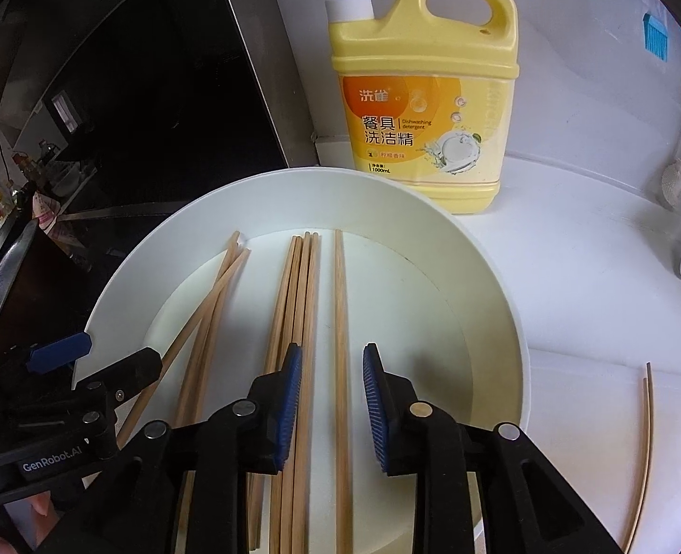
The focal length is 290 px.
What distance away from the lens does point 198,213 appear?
22.0 cm

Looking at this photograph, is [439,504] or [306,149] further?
[306,149]

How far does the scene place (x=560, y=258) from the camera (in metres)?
0.218

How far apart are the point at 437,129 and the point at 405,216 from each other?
75 mm

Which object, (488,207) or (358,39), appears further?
(488,207)

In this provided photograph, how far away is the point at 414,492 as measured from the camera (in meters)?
0.125

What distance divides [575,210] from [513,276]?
0.148 m

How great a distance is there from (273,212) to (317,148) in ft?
0.444

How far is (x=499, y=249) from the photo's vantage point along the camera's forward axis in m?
0.236

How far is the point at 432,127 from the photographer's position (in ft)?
0.616

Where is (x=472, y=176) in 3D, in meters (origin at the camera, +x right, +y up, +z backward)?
(0.112, 0.085, -0.218)

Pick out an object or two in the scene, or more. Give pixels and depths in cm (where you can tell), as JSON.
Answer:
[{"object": "detergent bottle", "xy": [430, 102], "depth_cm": 17.2}, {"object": "worktop", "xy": [590, 305]}, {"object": "single chopstick", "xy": [341, 390], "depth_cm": 16.7}]

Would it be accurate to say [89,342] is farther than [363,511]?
Yes

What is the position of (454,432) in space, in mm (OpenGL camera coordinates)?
(31, -41, -65)

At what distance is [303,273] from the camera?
218 millimetres

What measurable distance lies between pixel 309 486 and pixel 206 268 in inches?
7.76

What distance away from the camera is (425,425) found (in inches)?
2.71

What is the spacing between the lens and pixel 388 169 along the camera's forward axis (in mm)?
232
